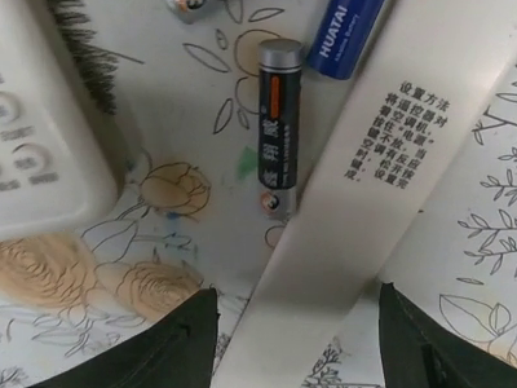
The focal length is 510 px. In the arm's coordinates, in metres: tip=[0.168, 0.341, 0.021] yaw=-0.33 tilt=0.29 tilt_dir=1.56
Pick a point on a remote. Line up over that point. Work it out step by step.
Remote: pixel (1, 150)
Where the gripper would land: (299, 292)
Offset right in the picture ≈ -0.060 m
Offset up in the picture ≈ 0.055 m
Picture right, in the arm's axes = (cos(yaw), sin(yaw)) = (cos(-0.33), sin(-0.33)) = (0.946, -0.324)
Picture up, in the arm's axes = (-sin(yaw), cos(yaw)) = (0.324, 0.946)
Move = offset right × picture right + offset up × picture up = -0.060 × (0.946, -0.324) + 0.055 × (0.324, 0.946) = (-0.039, 0.071) m
Goal = tip + move = (0.168, 0.341) + (-0.039, 0.071) = (0.129, 0.412) m
Length of the move = √((-0.039)² + 0.071²) = 0.081 m
Lined up before moving (within 0.02 m)? 0.081 ≥ 0.02, so no
